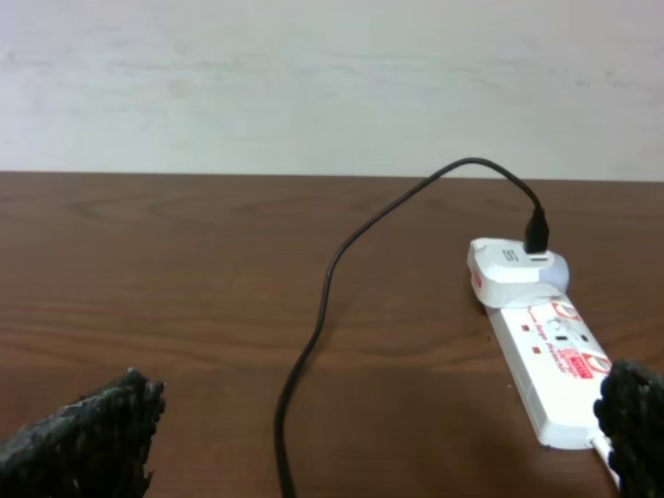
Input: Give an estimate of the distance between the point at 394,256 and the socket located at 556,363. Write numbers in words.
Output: nineteen centimetres
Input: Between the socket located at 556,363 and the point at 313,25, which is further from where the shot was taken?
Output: the point at 313,25
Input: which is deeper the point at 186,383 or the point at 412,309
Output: the point at 412,309
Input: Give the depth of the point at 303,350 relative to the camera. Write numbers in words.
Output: thirty-four centimetres
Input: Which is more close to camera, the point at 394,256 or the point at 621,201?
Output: the point at 394,256
